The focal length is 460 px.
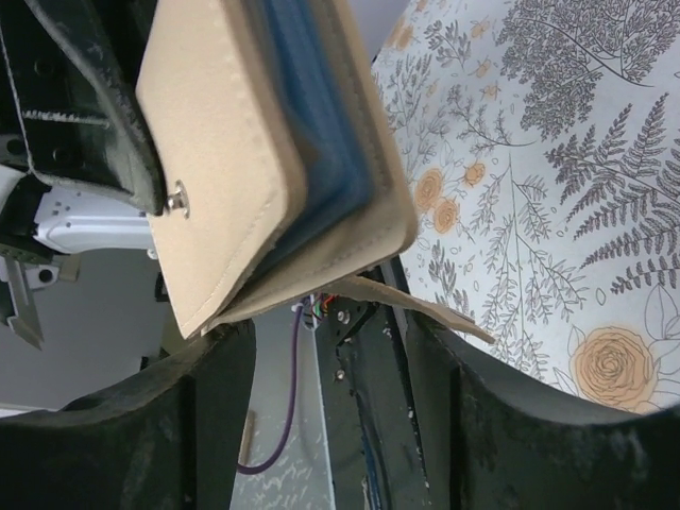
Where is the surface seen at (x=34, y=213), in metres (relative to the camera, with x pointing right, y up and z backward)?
(-0.310, 0.043, -0.458)

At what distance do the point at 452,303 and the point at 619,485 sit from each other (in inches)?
11.55

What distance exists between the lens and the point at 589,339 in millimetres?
234

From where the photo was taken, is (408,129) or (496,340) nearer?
(496,340)

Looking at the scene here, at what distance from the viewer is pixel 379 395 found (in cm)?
37.7

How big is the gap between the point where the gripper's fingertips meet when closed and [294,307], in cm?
42.7

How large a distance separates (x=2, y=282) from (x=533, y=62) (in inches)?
27.77

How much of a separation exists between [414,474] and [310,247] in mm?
285

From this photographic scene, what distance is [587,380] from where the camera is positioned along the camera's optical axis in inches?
8.99

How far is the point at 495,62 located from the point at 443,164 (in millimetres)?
86

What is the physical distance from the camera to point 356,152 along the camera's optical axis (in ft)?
0.220

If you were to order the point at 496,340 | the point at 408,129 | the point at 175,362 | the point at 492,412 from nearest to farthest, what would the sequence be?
the point at 492,412, the point at 175,362, the point at 496,340, the point at 408,129

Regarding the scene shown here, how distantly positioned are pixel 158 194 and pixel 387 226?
8.1cm

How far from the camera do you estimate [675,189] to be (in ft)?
0.708

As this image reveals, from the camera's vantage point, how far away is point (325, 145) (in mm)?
65

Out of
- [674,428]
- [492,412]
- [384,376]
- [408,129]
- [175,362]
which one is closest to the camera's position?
[674,428]

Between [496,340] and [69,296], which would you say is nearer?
[496,340]

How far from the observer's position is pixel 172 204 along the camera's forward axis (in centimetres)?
11.2

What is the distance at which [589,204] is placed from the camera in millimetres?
254

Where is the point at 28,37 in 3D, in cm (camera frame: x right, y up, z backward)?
(-10.6, 7.4, -15.3)

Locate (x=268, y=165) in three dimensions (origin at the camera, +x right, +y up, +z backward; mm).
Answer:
(-10, 12, -62)

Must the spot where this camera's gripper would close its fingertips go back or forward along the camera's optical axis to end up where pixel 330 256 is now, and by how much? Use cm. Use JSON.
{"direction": "back", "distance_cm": 6.8}

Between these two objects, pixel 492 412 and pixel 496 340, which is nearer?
pixel 492 412

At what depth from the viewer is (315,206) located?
7.1 centimetres

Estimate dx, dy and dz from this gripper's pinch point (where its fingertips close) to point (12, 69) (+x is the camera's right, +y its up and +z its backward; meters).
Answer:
(-0.109, 0.083, -0.005)

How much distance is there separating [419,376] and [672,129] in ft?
0.640

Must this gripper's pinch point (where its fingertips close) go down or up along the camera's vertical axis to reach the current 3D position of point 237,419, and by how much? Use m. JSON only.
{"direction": "down", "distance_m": 0.023}
